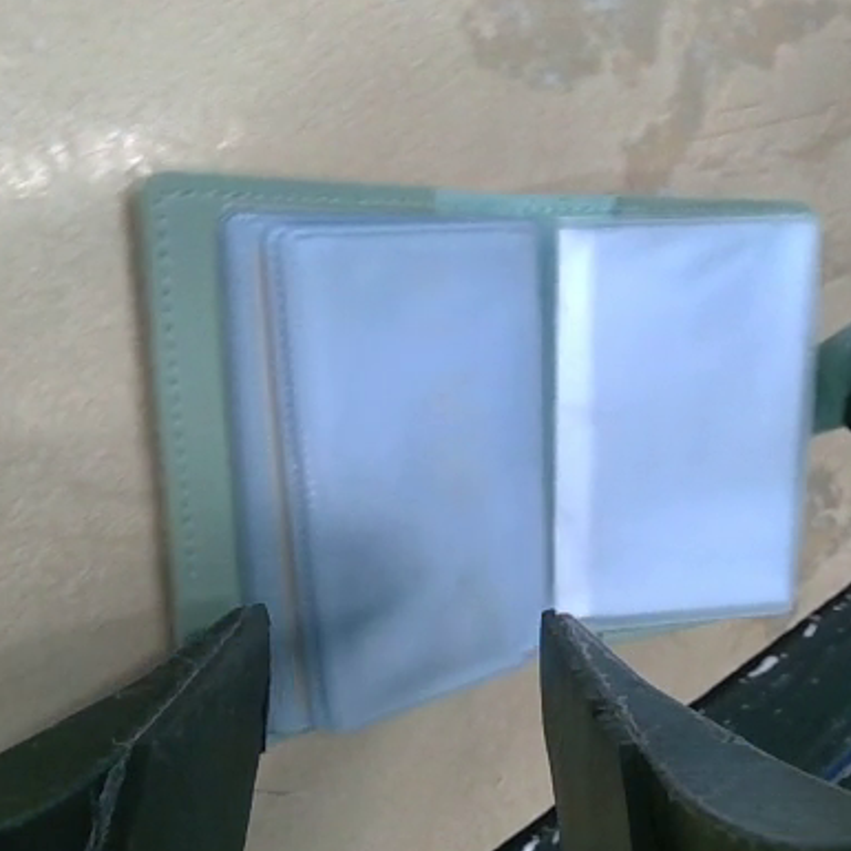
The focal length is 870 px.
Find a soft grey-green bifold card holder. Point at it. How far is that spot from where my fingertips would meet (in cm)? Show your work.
Where the fingertips would meet: pixel (401, 627), depth ≈ 14.8 cm
Soft grey-green bifold card holder: pixel (452, 416), depth ≈ 16.7 cm
Forward = object depth - fingertip depth = 16.7 - 14.8 = 1.9 cm
Right of the fingertips ≈ 0.9 cm
Down from the fingertips ≈ -3.8 cm
Total distance = √(forward² + right² + down²) = √(1.9² + 0.9² + (-3.8)²) = 4.3 cm
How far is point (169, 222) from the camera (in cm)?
14.0
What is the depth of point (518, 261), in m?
0.170
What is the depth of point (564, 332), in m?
0.178
